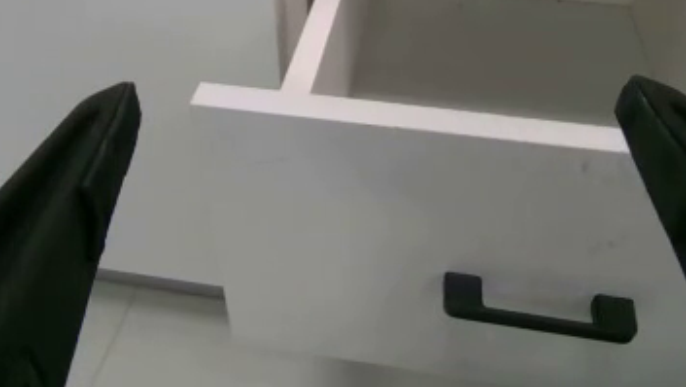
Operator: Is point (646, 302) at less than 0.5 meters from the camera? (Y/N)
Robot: Y
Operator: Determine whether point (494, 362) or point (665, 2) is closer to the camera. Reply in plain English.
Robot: Should be point (494, 362).
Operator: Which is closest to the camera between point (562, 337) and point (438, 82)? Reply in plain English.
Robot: Point (562, 337), I think.
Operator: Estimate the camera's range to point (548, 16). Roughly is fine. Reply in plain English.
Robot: Close to 0.65 meters.
